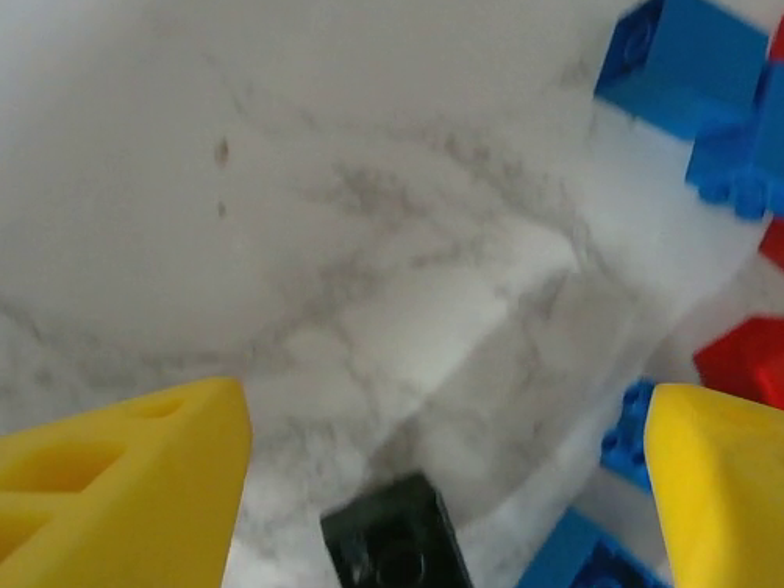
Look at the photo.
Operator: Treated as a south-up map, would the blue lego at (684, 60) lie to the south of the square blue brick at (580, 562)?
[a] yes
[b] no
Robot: a
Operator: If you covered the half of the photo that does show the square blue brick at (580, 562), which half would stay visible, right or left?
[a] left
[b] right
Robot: a
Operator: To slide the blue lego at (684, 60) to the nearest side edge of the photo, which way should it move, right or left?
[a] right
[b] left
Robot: a
